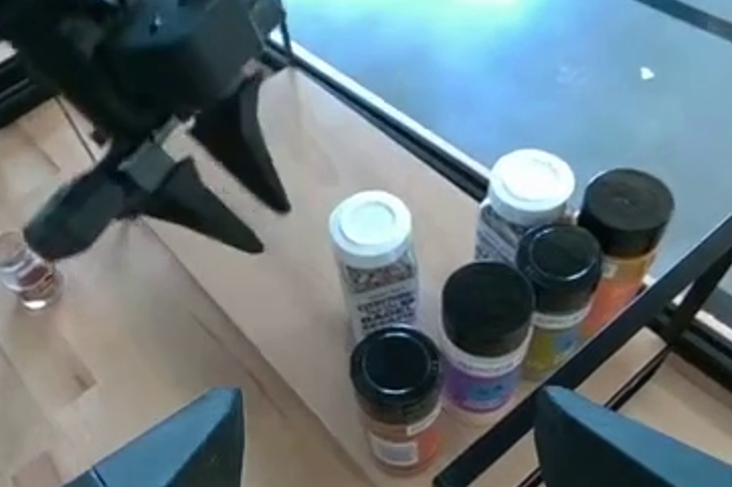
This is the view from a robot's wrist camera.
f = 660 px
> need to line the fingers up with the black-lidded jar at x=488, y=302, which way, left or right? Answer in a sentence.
To reach the black-lidded jar at x=488, y=302, the hand has to go right.
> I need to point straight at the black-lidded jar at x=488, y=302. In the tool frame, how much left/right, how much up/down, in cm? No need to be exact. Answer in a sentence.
In the end effector's frame, pointing the fingers straight at the black-lidded jar at x=488, y=302 calls for a shift of 6 centimeters to the right and 6 centimeters down.
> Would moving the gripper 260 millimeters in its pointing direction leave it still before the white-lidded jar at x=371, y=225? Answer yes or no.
No.
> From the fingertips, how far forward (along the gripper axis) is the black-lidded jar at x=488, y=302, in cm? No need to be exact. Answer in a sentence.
Ignoring sideways offset, the black-lidded jar at x=488, y=302 is ahead of the fingertips along the approach axis by 20 centimeters.
